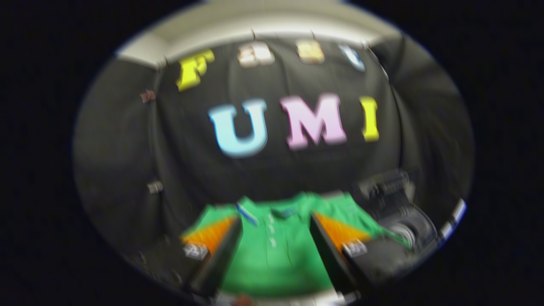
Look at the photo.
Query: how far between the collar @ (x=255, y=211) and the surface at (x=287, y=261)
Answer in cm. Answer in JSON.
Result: {"estimate_cm": 17.0}
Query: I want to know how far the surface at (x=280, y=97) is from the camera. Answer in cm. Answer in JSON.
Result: {"estimate_cm": 71.8}
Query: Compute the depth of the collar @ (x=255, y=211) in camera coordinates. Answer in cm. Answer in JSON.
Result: {"estimate_cm": 30.3}
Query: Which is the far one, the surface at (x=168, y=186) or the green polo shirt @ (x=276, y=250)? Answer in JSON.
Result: {"estimate": "surface at (x=168, y=186)"}
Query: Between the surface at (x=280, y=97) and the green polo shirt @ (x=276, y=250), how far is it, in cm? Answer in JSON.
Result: {"estimate_cm": 78.5}
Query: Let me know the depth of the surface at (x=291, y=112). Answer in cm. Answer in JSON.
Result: {"estimate_cm": 73.2}
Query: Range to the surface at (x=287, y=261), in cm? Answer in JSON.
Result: {"estimate_cm": 14.8}
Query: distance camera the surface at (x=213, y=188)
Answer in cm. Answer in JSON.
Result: {"estimate_cm": 78.0}
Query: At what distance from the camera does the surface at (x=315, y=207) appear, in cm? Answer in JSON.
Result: {"estimate_cm": 26.5}
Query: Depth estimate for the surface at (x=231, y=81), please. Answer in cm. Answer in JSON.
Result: {"estimate_cm": 68.9}
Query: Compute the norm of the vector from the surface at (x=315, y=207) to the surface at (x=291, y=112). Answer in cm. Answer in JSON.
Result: {"estimate_cm": 62.4}
